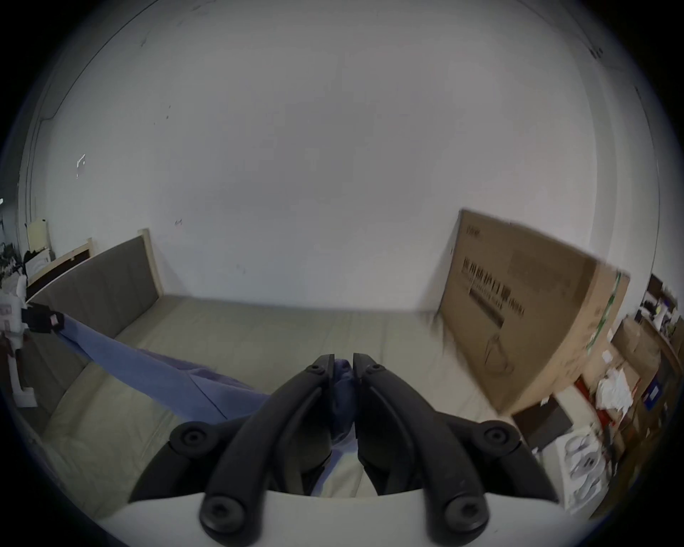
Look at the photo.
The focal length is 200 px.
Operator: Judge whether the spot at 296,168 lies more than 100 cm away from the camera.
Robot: nope
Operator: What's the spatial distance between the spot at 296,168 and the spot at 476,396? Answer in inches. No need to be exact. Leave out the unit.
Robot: 38
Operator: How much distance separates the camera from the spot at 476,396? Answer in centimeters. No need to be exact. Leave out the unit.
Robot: 45
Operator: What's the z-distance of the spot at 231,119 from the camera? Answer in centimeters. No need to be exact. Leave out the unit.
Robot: 57
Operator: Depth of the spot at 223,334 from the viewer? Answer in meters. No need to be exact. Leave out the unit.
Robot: 0.65
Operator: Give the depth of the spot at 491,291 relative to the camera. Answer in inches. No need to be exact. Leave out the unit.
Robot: 21
